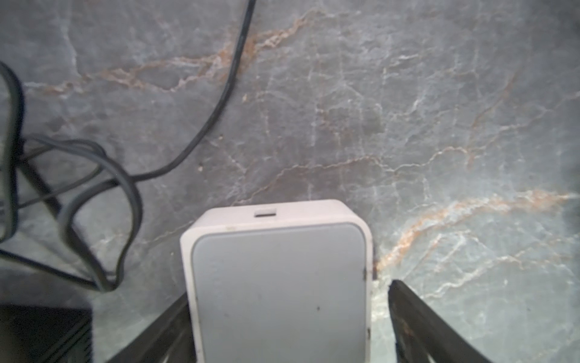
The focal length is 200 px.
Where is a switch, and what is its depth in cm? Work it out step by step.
Position in the image: (279, 283)
Opposite edges: (185, 281), (371, 281)
Size in pixels = 371 - 185 = 186 px
Physical size: about 6.9 cm
Distance from the camera = focal length * physical size / size in pixels = 200 * 6.9 / 186 = 7.4 cm
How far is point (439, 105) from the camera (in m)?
0.093
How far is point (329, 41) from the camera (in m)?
0.085
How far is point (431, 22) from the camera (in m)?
0.088
